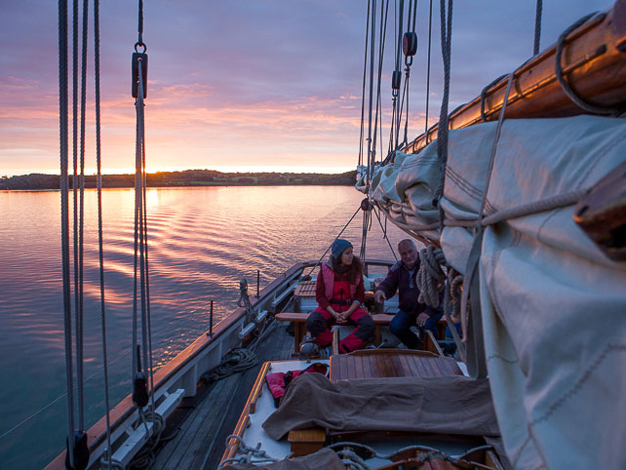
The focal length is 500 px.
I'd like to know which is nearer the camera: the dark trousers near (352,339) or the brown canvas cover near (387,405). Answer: the brown canvas cover
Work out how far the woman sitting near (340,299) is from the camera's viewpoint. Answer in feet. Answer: 15.4 ft
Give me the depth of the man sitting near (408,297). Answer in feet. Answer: 14.9 ft
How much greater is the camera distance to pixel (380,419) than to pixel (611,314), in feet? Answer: 5.0 ft
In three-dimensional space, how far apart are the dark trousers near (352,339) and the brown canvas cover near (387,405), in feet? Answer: 5.0 ft
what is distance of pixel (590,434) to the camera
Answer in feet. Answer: 4.2 ft
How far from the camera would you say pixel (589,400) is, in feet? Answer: 4.2 ft
